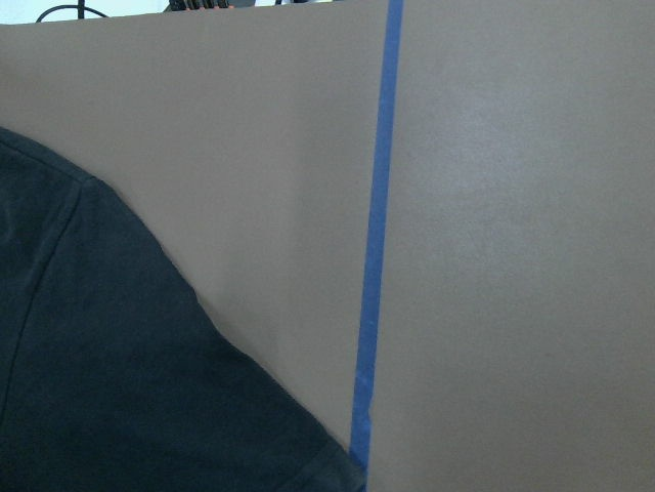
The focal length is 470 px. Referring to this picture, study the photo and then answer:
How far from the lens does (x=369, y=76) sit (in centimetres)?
30.6

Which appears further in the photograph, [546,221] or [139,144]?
[139,144]

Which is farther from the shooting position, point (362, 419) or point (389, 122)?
point (389, 122)

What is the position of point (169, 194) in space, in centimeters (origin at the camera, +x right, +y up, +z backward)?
(-10.3, 3.2, -30.5)

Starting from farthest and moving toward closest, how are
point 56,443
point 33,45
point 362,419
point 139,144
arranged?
point 33,45 > point 139,144 > point 56,443 > point 362,419

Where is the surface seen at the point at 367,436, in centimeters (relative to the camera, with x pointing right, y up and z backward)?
(1.9, -9.5, -23.5)

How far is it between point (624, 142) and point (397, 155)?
124 millimetres

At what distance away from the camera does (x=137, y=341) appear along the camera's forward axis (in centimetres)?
27.4

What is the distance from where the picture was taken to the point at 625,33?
283 mm

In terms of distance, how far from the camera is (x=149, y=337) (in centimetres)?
27.3

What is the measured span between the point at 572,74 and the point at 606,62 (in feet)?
0.07

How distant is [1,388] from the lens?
27.1 centimetres

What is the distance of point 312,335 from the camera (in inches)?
10.11

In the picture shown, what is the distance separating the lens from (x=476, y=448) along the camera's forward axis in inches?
8.83

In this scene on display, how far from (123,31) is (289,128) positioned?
0.17 m

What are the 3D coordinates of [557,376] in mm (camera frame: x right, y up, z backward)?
(110, -64, -228)

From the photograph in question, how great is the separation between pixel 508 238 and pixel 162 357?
0.20 metres

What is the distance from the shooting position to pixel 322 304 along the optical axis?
26.2 cm

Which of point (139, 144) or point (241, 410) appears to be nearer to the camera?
point (241, 410)

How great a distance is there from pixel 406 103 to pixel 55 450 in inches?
11.19

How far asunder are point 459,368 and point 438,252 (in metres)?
0.06

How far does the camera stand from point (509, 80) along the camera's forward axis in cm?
28.6

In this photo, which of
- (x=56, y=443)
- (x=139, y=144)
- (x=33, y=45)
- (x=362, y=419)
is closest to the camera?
(x=362, y=419)
